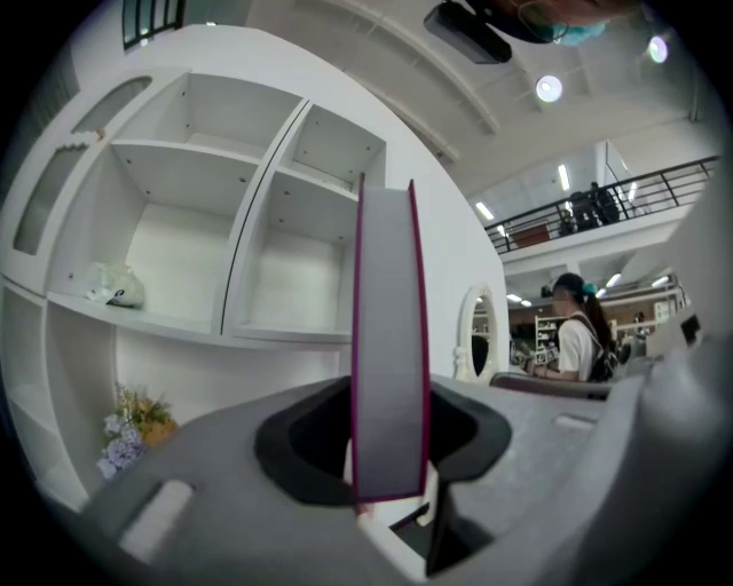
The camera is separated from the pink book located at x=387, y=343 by 0.08 metres.
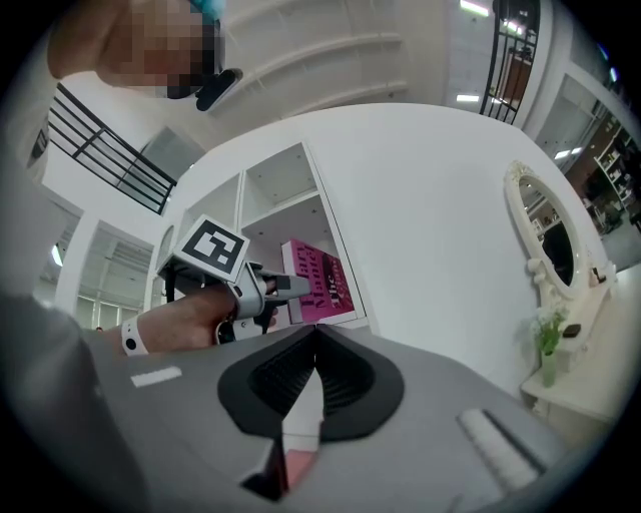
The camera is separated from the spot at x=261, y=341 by 0.08 metres.
